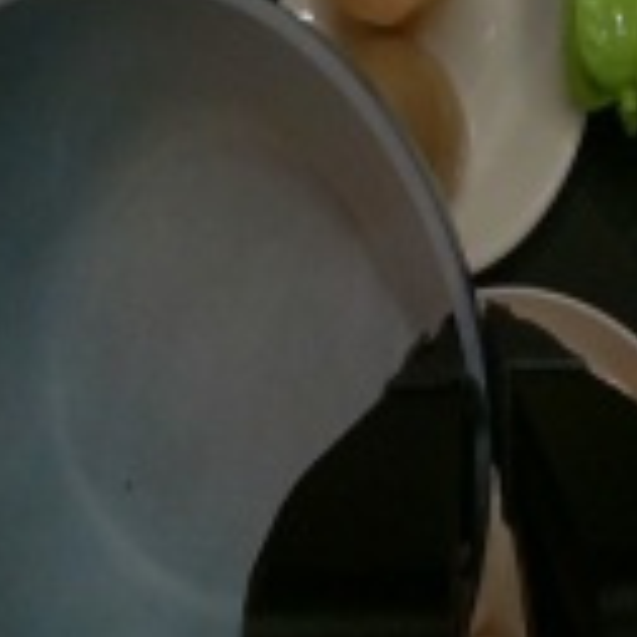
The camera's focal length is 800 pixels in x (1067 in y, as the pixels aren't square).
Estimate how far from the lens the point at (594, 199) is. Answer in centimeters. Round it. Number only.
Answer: 22
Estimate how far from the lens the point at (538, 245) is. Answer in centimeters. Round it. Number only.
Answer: 22
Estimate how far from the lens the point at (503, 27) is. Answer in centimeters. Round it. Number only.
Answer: 22
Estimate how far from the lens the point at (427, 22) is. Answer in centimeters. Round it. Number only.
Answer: 23
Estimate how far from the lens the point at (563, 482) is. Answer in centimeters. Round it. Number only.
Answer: 8
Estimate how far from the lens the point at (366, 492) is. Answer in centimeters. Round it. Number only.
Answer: 9
